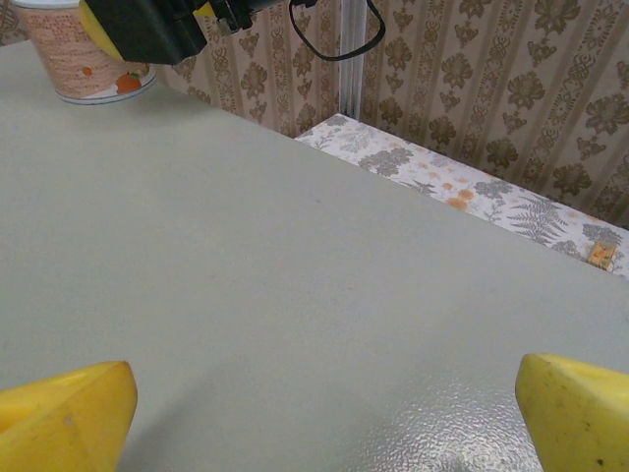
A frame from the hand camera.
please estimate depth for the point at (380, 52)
~87.3 cm

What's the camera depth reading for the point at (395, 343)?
~14.0 cm

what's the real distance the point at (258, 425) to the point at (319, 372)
~2.6 cm

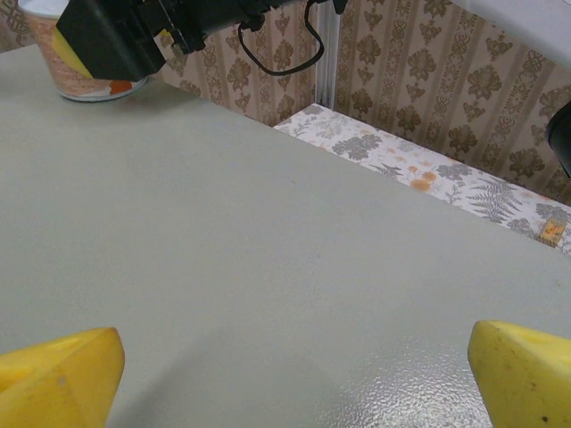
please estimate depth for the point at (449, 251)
~16.7 cm

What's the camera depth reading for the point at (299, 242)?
~17.4 cm

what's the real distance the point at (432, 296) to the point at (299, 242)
~6.5 cm

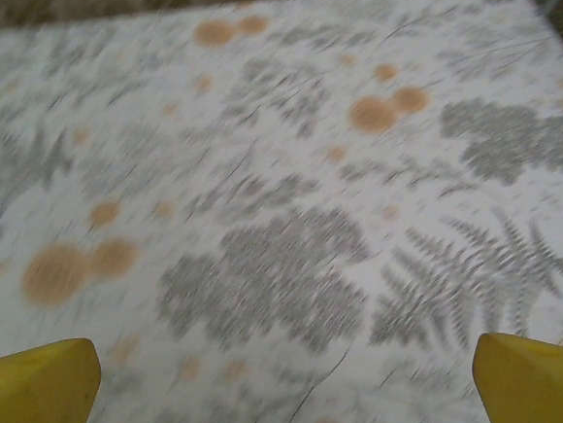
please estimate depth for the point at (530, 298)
~26.3 cm

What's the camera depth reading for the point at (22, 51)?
~37.0 cm

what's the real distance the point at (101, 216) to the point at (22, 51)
~21.4 cm

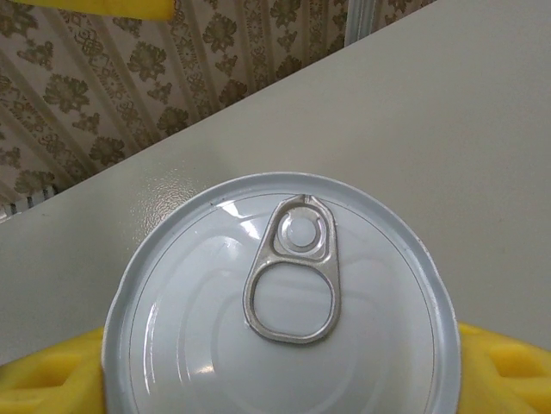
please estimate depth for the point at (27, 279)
~16.1 cm

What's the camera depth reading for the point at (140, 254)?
~7.6 cm

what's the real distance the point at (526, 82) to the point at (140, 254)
~24.8 cm

